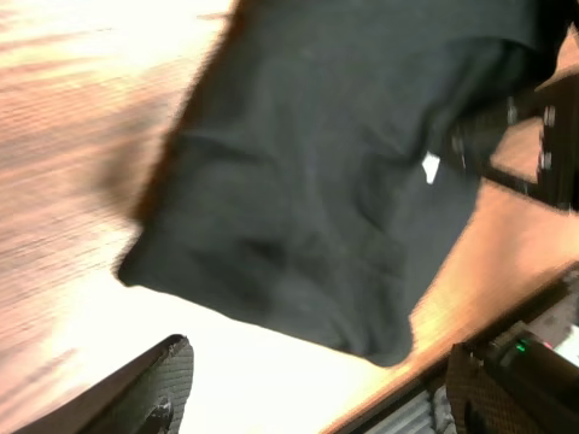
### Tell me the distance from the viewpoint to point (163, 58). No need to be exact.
Roughly 19 centimetres from the viewpoint.

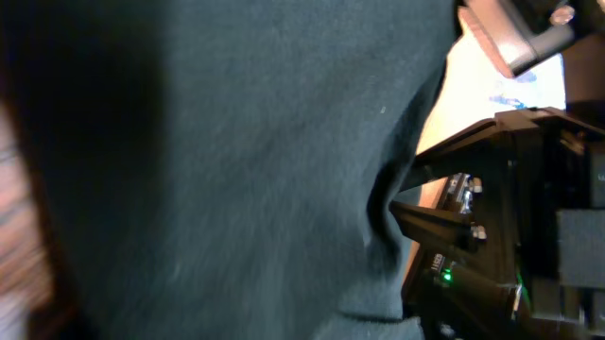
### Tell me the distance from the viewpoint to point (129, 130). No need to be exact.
Roughly 8 centimetres from the viewpoint.

